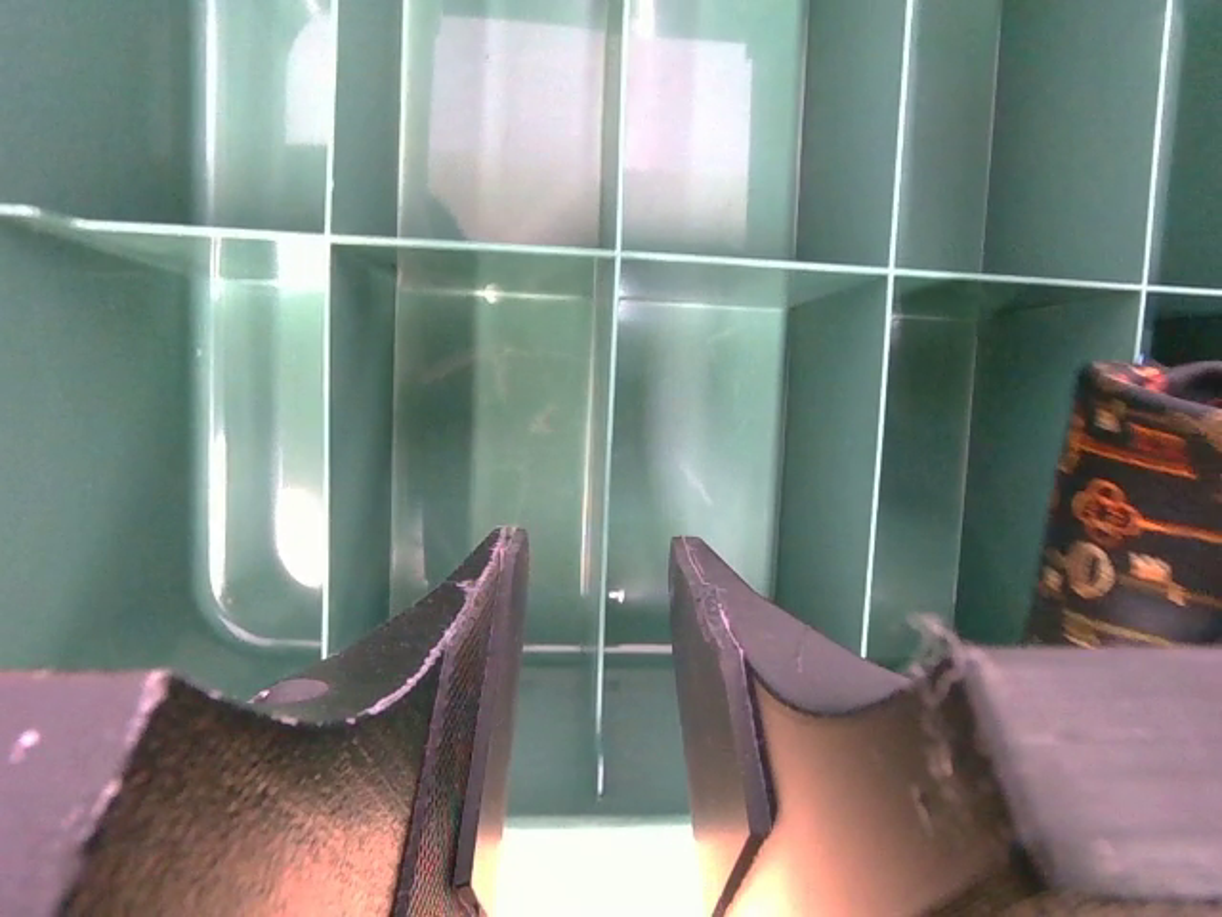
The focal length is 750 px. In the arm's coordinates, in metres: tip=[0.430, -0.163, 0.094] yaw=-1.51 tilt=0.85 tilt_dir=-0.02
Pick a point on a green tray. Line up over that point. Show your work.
Green tray: pixel (375, 281)
Spot straight below the gripper: (577, 514)
Gap right in the picture ≈ -0.052 m
Gap up in the picture ≈ 0.063 m
Picture right, in the arm's axes = (cos(yaw), sin(yaw)) = (cos(-1.51), sin(-1.51)) = (0.061, -0.998)
Picture up, in the arm's axes = (-sin(yaw), cos(yaw)) = (0.998, 0.061)
Move = gap right × picture right + gap up × picture up = -0.052 × (0.061, -0.998) + 0.063 × (0.998, 0.061) = (0.060, 0.056) m
Target = tip + move = (0.430, -0.163) + (0.060, 0.056) = (0.490, -0.107) m
Distance to move = √(0.060² + 0.056²) = 0.082 m
Lined up before moving (within 0.02 m)? 0.082 ≥ 0.02, so no
